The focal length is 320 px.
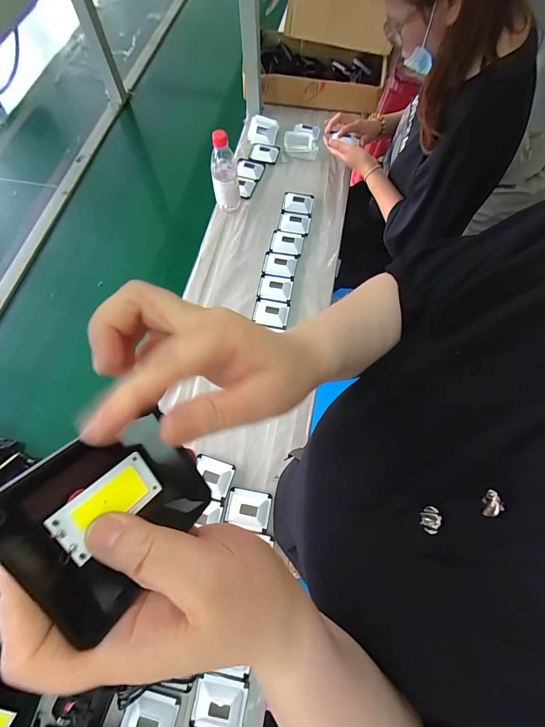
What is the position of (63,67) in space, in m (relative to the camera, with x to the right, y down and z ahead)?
(-0.751, -1.054, 1.192)

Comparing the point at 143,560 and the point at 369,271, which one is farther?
the point at 369,271

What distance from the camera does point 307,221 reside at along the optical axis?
86.4 cm

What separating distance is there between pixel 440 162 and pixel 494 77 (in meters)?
0.14

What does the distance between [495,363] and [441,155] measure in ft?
2.15

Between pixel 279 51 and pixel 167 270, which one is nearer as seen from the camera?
pixel 279 51

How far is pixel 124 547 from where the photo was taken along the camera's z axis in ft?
0.41

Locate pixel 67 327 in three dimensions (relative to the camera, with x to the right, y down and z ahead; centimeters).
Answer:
(-51.4, -8.6, 79.8)

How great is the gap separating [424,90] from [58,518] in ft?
2.82

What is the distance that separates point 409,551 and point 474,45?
86.7cm

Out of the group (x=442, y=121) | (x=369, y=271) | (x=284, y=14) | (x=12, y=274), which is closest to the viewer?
(x=442, y=121)

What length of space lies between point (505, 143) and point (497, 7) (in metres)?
0.21

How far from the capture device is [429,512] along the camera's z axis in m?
0.18

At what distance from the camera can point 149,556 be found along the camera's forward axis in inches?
4.84

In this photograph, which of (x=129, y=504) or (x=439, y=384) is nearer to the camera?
(x=129, y=504)

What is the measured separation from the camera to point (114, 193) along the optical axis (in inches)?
53.93

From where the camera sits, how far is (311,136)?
0.95 metres

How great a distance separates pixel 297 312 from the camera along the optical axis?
758 mm

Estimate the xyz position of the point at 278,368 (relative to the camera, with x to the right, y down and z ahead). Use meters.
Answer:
(0.003, 0.004, 0.169)

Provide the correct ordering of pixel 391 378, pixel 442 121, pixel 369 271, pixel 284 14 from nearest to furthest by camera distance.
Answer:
pixel 391 378, pixel 442 121, pixel 369 271, pixel 284 14

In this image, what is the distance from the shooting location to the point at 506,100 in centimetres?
62.7

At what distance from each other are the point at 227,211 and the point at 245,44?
366 mm

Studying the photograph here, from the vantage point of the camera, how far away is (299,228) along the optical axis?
85.4 cm
